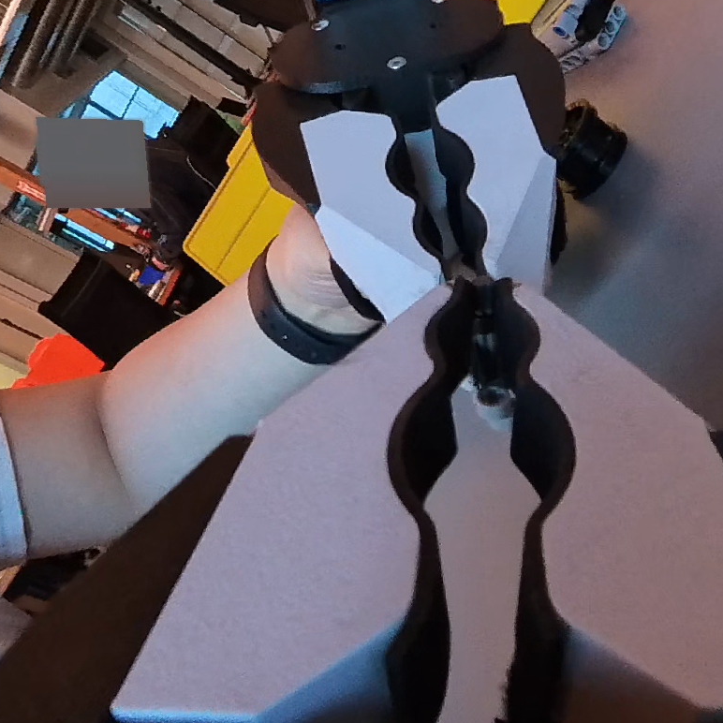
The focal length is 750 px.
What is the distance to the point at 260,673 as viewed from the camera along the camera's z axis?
0.231 feet

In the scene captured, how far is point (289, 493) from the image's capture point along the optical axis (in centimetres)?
9.0

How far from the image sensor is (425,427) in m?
0.103

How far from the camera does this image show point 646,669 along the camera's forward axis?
0.064 metres

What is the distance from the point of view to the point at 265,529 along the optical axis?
0.085 metres

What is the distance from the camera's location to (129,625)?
0.077 m

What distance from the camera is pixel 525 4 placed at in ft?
1.451

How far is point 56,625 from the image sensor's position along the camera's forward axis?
79mm
